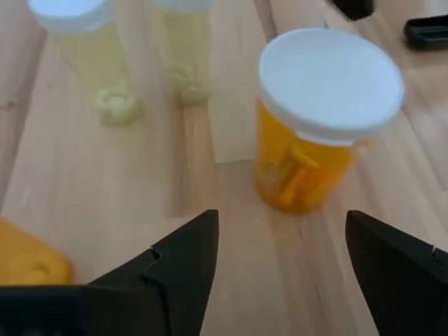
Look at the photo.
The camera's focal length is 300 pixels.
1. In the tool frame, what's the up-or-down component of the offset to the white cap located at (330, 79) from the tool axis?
Moving 4.9 cm up aligns it.
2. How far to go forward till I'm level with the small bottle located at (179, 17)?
About 3.9 cm, forward only.
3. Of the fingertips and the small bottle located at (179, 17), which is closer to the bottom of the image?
The fingertips are nearer the bottom of the image than the small bottle located at (179, 17).
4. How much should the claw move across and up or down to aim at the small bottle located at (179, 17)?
About 4.2 cm left and 7.1 cm up.
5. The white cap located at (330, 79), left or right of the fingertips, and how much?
My estimate is 1.1 cm right.
